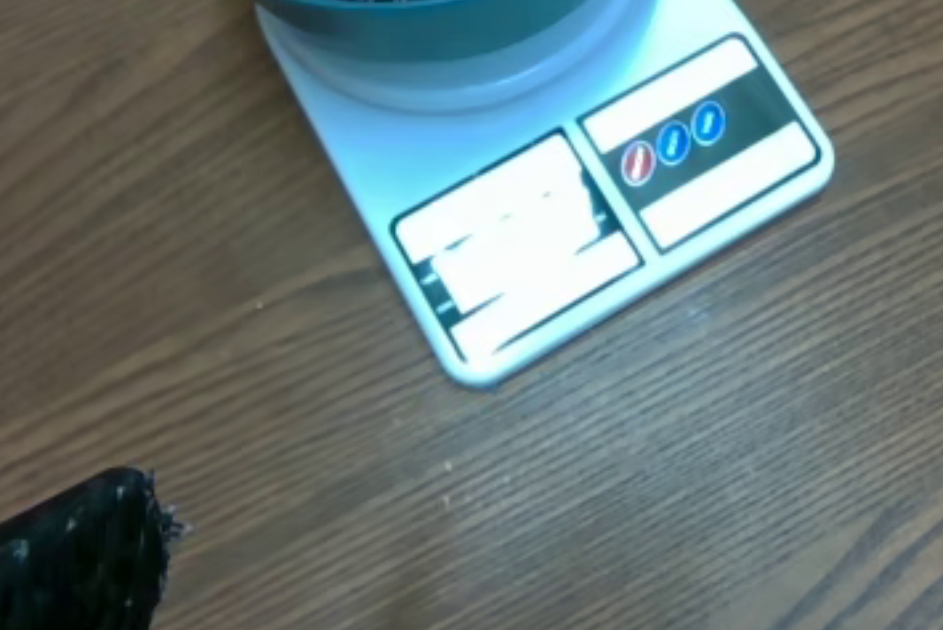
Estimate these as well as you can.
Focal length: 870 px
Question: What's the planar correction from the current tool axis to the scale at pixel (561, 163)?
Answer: The gripper should go 0.3 inches left and 1.6 inches down.

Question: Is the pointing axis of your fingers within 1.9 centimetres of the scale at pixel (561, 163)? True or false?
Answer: False.

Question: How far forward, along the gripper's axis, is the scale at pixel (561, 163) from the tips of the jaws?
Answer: I'd say 7.9 inches.

